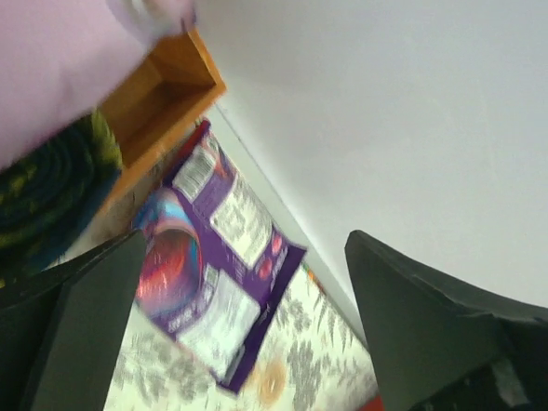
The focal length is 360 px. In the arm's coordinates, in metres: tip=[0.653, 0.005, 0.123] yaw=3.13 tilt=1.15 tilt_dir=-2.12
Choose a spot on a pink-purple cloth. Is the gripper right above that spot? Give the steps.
Pink-purple cloth: at (49, 36)
Spot straight below the gripper: (114, 226)
Error right in the image ≈ -0.069 m
Error up in the image ≈ 0.066 m
Image right, in the arm's axes = (cos(yaw), sin(yaw)) = (cos(3.13), sin(3.13)) = (-1.000, 0.012)
Image up, in the arm's axes = (-sin(yaw), cos(yaw)) = (-0.012, -1.000)
Move = error right × image right + error up × image up = -0.069 × (-1.000, 0.012) + 0.066 × (-0.012, -1.000) = (0.068, -0.067) m
Target = tip + move = (0.653, 0.005) + (0.068, -0.067) = (0.721, -0.062) m
Length of the move = √(0.068² + (-0.067)²) = 0.095 m
Lined up (within 0.02 m)? 0.095 ≥ 0.02, so no
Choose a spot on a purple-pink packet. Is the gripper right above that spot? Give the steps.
Purple-pink packet: at (219, 269)
Spot straight below the gripper: (114, 226)
Error right in the image ≈ 0.063 m
Error up in the image ≈ -0.031 m
Image right, in the arm's axes = (cos(yaw), sin(yaw)) = (cos(3.13), sin(3.13)) = (-1.000, 0.012)
Image up, in the arm's axes = (-sin(yaw), cos(yaw)) = (-0.012, -1.000)
Move = error right × image right + error up × image up = 0.063 × (-1.000, 0.012) + (-0.031) × (-0.012, -1.000) = (-0.063, 0.032) m
Target = tip + move = (0.653, 0.005) + (-0.063, 0.032) = (0.590, 0.037) m
Length of the move = √((-0.063)² + 0.032²) = 0.071 m
Lined up (within 0.02 m)? 0.071 ≥ 0.02, so no
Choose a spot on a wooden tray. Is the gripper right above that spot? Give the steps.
Wooden tray: at (167, 94)
Spot straight below the gripper: (114, 226)
Error right in the image ≈ 0.035 m
Error up in the image ≈ 0.087 m
Image right, in the arm's axes = (cos(yaw), sin(yaw)) = (cos(3.13), sin(3.13)) = (-1.000, 0.012)
Image up, in the arm's axes = (-sin(yaw), cos(yaw)) = (-0.012, -1.000)
Move = error right × image right + error up × image up = 0.035 × (-1.000, 0.012) + 0.087 × (-0.012, -1.000) = (-0.036, -0.087) m
Target = tip + move = (0.653, 0.005) + (-0.036, -0.087) = (0.617, -0.082) m
Length of the move = √((-0.036)² + (-0.087)²) = 0.094 m
Lined up (within 0.02 m)? 0.094 ≥ 0.02, so no
